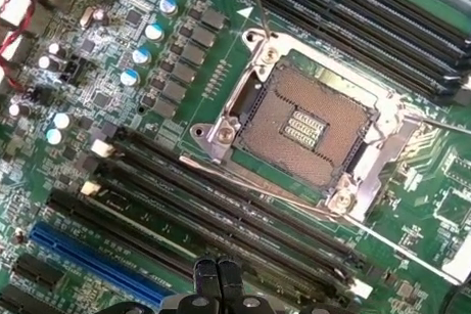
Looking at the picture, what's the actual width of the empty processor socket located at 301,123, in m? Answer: 0.058 metres, roughly.
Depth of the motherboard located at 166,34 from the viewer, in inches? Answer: Around 8.2 inches.
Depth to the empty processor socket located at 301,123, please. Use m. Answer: About 0.210 metres.
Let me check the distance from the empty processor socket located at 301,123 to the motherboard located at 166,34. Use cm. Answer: Estimated: 8.5 centimetres.
